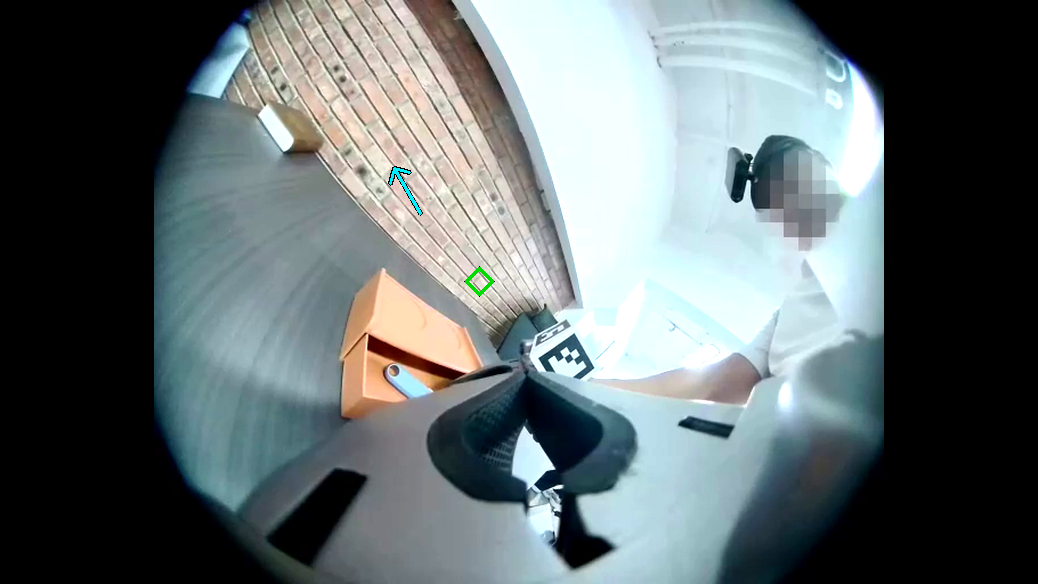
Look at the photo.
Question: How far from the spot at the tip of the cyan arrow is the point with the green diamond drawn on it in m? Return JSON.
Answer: {"estimate_m": 0.61}

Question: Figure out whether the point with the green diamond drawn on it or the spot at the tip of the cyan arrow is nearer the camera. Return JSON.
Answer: {"estimate": "spot at the tip of the cyan arrow"}

